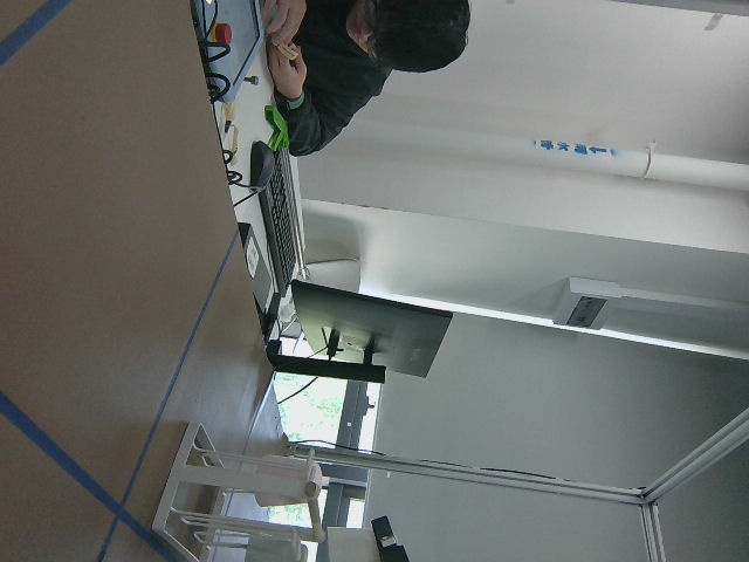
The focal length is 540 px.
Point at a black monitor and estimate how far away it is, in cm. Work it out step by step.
Location: (357, 328)
Edge pixels: (299, 316), (439, 345)
Size in the image = sqrt((439 - 299)^2 + (345 - 316)^2) = 143 px
Real size ≈ 30.7 cm
Depth = focal length * real size / size in the image = 540 * 30.7 / 143 = 115.9 cm
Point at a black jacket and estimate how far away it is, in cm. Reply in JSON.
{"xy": [344, 79], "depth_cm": 134.5}
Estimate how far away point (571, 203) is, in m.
2.45
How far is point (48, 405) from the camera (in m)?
0.40
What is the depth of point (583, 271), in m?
2.56
